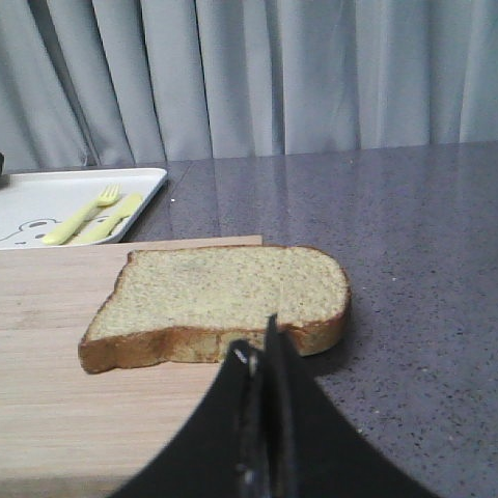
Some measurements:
Question: Can you tell me the distance from the gripper's fingers to the bare bread slice at (180, 303)?
Answer: About 175 millimetres.

